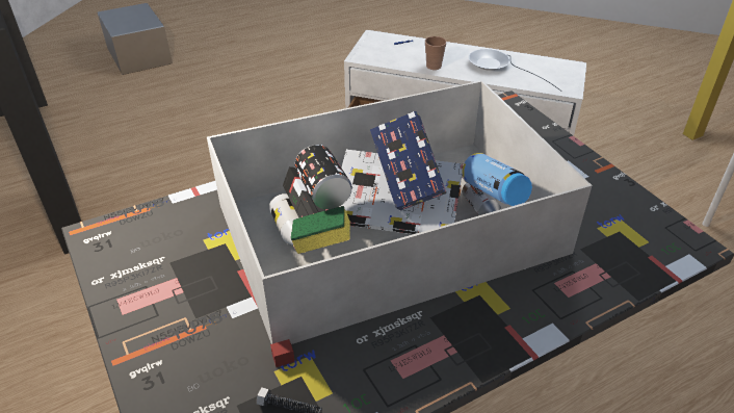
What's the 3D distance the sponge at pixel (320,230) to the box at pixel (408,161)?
0.23 meters

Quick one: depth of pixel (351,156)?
1.34 meters

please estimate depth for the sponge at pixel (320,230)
1.12 meters

